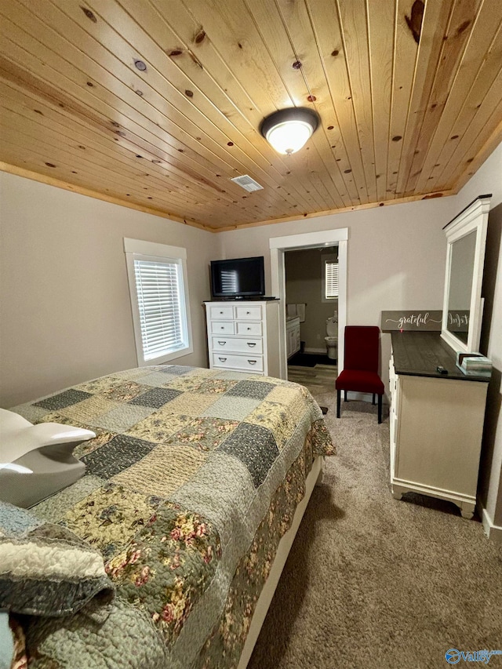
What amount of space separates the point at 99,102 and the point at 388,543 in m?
2.78

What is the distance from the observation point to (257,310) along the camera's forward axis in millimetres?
3205

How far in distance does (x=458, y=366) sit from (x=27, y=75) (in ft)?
8.79

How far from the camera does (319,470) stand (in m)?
1.96

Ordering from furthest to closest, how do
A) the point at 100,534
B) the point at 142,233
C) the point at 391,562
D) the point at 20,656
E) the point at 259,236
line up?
the point at 259,236 > the point at 142,233 > the point at 391,562 > the point at 100,534 > the point at 20,656

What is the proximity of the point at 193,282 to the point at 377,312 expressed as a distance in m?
2.33

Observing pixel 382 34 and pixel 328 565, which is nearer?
pixel 382 34

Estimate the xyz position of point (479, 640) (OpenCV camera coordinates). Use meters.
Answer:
(0.93, 1.25, 1.09)

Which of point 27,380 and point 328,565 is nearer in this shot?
point 328,565

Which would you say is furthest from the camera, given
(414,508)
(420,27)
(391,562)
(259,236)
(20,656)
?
(259,236)

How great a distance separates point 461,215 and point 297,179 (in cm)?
125

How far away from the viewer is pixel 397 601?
1.23 metres

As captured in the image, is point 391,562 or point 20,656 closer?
point 20,656

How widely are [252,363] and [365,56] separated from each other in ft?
9.05

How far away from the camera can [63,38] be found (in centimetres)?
98

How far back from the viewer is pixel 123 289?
103 inches

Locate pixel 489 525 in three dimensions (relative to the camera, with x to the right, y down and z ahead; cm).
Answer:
(135, 109, 151)

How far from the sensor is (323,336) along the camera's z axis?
5.66 metres

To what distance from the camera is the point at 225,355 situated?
139 inches

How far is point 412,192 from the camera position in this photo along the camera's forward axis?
8.96ft

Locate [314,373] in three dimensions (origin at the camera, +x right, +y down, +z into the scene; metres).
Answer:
(1.08, 0.66, 4.51)

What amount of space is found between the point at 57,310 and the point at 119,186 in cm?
117

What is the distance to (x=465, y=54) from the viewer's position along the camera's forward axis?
3.61 feet
